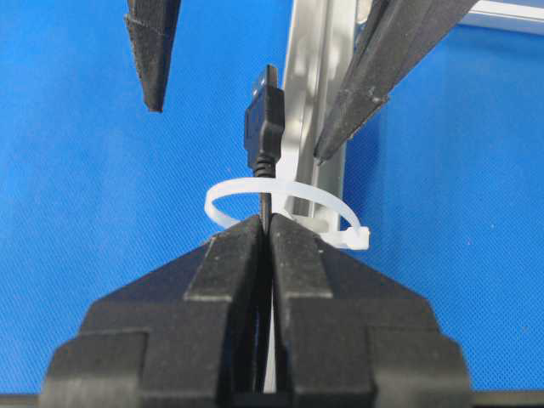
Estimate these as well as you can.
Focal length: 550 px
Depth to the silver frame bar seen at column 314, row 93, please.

23.7 cm

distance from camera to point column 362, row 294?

8.9 cm

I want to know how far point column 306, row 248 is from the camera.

11.8 cm

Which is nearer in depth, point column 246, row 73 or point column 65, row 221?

point column 65, row 221

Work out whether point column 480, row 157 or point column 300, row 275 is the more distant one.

point column 480, row 157

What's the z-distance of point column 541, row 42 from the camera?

28.9 cm

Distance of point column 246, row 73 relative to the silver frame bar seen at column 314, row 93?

5.1 cm

